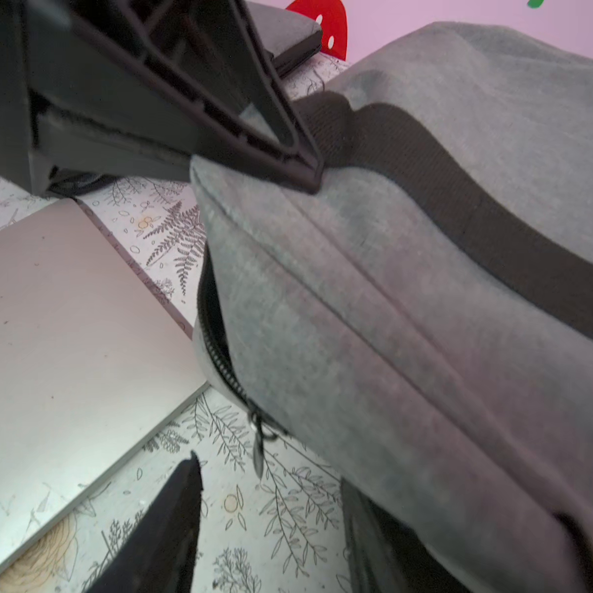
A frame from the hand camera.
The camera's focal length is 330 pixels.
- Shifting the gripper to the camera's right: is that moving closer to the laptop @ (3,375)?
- No
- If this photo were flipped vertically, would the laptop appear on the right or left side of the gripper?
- Left
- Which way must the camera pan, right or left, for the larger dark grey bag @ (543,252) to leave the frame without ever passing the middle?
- Left
